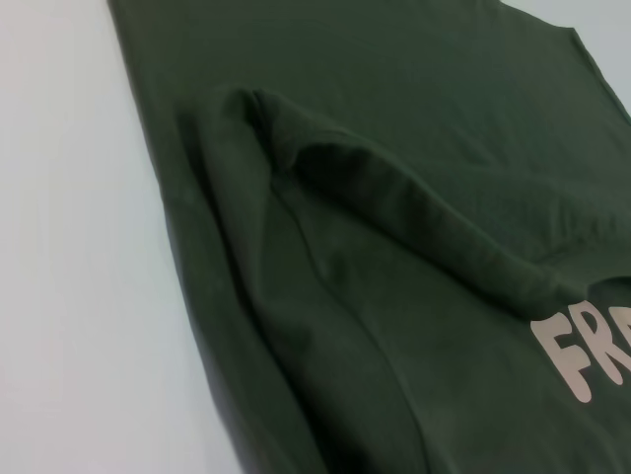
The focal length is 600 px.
Seen from the camera, of pixel (x=393, y=330) and pixel (x=221, y=335) the further one is pixel (x=393, y=330).
The z-distance from the camera to pixel (x=260, y=435) is 192 mm.
Pixel (x=588, y=108) lies at roughly 528 mm from the camera.
